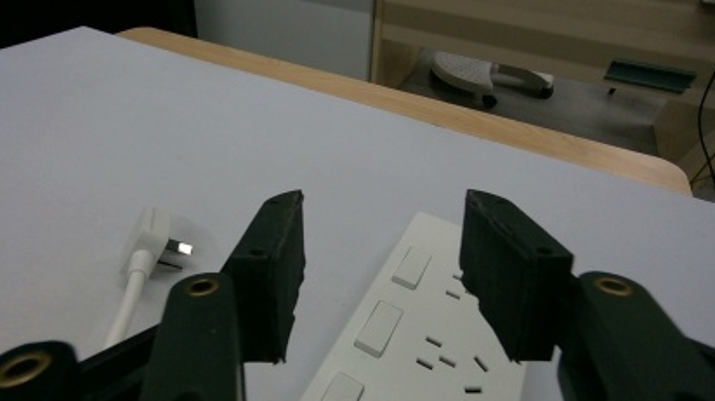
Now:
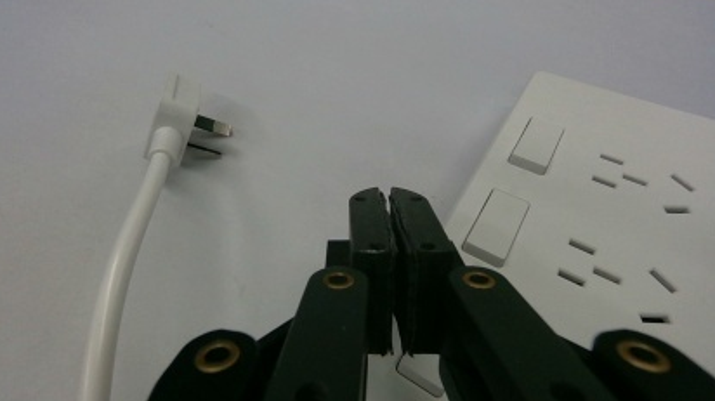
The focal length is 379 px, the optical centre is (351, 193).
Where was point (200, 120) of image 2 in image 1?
[169, 243]
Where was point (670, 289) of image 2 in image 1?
[485, 369]
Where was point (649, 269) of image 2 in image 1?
[474, 356]
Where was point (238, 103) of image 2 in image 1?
[198, 225]
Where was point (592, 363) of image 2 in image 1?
on the gripper
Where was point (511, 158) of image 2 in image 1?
[393, 278]
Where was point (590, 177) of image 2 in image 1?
[444, 292]
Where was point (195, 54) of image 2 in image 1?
[164, 181]
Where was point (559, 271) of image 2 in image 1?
[417, 359]
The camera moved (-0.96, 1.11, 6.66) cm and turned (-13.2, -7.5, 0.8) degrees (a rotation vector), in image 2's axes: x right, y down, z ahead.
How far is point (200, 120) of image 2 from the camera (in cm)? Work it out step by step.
In image 1: (169, 243)
Lens distortion: small
Without the rotation = (169, 243) rotated by (13.2, 7.5, -0.8) degrees = (228, 157)
Shift in y = 157 - 120 = 37 px
Pixels from centre = 157 - 193 = -36 px
Depth = (focal length · move down - pixels from centre · move ahead) / shift = (379 · 1.11 - (-36) · 6.66) / 37 = (420.69 - (-239.76)) / 37 = 660.45 / 37 = 17.9 cm
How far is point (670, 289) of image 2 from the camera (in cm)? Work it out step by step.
In image 1: (485, 369)
Lens distortion: small
Without the rotation = (485, 369) rotated by (13.2, 7.5, -0.8) degrees = (533, 276)
Shift in x = 533 - 670 = -137 px
Pixels from centre = 533 - 351 = 182 px
Depth = (focal length · move right - pixels from centre · move ahead) / shift = (379 · (-0.96) - 182 · 6.66) / (-137) = (-363.84 - 1212.12) / (-137) = -1575.96 / (-137) = 11.5 cm
